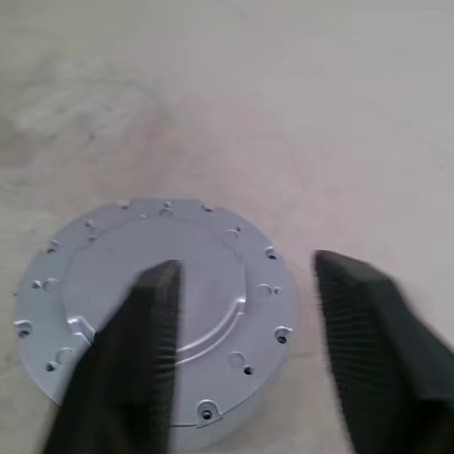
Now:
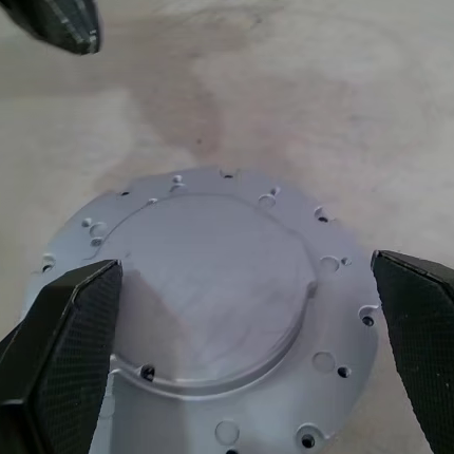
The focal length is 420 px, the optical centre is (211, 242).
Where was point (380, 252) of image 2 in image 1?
on the gripper
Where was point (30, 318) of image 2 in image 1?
on the gripper
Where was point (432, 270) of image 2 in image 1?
on the gripper
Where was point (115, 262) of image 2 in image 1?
on the gripper
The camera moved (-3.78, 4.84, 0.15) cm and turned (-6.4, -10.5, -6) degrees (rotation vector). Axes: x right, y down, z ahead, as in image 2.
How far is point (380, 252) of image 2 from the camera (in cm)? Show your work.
In image 1: it moves with the camera, so can't triangulate
Depth by eye ≈ 10.2 cm
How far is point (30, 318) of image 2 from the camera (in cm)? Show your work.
In image 1: it moves with the camera, so can't triangulate
Depth by eye ≈ 7.0 cm
